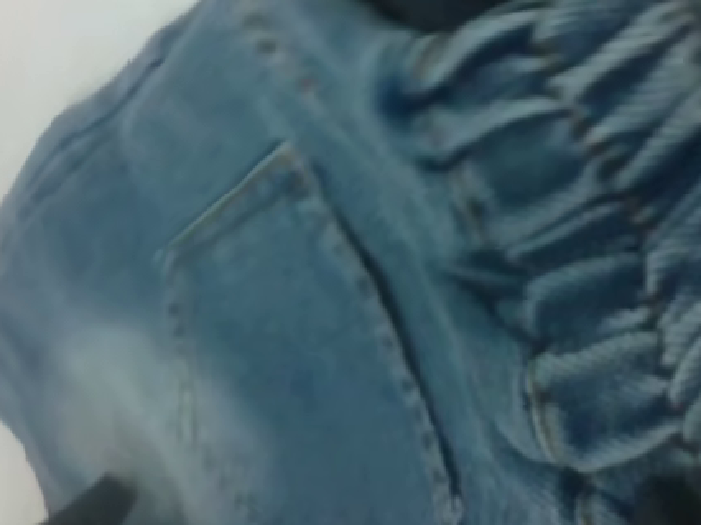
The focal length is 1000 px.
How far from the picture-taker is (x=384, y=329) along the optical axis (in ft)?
0.759

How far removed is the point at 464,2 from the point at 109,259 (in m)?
0.176

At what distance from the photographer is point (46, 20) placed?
363mm

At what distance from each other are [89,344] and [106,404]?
2.5 cm

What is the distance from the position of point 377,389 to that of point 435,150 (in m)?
0.080

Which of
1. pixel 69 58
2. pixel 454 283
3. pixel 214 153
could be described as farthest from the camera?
pixel 69 58

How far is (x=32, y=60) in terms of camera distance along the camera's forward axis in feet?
1.260

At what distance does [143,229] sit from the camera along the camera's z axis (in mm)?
306

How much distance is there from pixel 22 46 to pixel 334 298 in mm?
209

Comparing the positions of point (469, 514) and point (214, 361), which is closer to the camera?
point (469, 514)

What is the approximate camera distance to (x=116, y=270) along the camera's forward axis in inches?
12.94

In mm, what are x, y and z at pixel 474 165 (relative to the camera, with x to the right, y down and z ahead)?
(21, -17, 171)

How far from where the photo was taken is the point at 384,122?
0.193 m

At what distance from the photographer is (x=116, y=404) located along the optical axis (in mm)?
367

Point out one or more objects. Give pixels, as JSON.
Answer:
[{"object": "gathered waistband", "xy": [663, 208]}]

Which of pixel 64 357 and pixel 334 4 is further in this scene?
pixel 64 357

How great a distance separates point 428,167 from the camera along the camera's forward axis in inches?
7.32

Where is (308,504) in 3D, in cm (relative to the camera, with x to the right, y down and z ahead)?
(-1.2, 6.9, 28.5)
